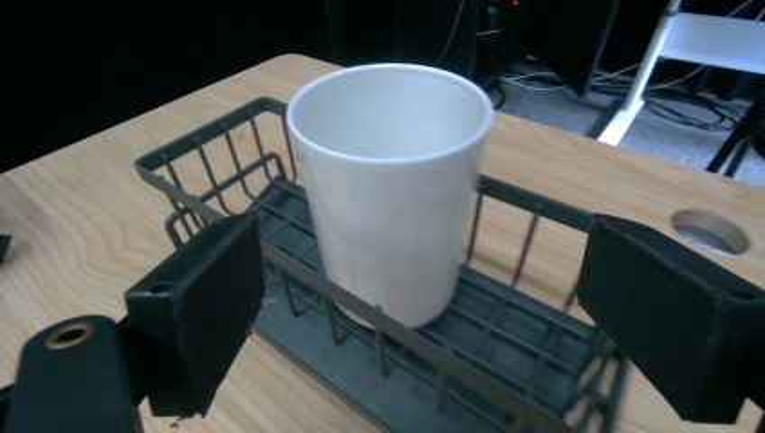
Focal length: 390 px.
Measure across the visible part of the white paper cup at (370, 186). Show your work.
Physical size ≈ 6.0 cm
Edge pixels: (301, 171), (467, 207)
Size in the image = √((467 - 301)² + (207 - 171)²) = 170 px
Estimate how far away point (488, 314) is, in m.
0.21
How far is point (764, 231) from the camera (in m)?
0.29
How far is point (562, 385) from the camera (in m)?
0.18
